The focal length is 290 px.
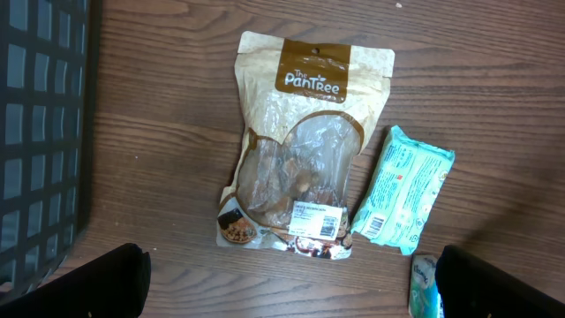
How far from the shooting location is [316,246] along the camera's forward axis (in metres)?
0.303

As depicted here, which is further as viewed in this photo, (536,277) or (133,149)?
(536,277)

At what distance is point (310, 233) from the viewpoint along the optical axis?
29.3 centimetres

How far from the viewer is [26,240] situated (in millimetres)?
206

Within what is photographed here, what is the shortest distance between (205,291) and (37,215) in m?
0.188

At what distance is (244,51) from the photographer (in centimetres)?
29.3

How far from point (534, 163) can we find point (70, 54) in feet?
1.579

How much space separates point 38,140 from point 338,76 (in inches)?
10.05

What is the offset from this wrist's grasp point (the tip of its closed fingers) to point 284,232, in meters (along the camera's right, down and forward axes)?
(0.002, 0.042, 0.201)

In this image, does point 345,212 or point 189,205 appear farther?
point 189,205

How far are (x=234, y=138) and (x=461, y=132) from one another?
9.97 inches

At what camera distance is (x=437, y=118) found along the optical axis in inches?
12.47

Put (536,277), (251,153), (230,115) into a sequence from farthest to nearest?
1. (536,277)
2. (230,115)
3. (251,153)

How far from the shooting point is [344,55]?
29.3 centimetres

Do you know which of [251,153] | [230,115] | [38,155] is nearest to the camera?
[38,155]

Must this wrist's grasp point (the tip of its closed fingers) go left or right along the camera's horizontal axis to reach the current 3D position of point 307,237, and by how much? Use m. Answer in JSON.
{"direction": "right", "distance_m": 0.025}

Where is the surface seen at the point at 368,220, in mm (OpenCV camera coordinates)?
(89, 64, 303)

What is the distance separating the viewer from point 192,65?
0.302m

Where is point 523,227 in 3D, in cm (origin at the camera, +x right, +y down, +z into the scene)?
(28.2, 8.0, 33.5)

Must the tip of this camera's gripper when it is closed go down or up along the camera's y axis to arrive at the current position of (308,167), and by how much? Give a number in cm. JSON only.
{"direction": "up", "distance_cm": 2.6}

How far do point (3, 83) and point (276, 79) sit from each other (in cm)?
19.6

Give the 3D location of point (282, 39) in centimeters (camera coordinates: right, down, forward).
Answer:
(-0.2, -12.6, 29.9)

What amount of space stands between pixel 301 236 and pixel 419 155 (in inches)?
5.74

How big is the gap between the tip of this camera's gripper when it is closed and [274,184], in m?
0.194

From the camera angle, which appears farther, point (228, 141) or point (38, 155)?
point (228, 141)

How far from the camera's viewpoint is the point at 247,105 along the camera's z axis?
0.284 metres

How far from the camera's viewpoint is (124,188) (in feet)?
1.035
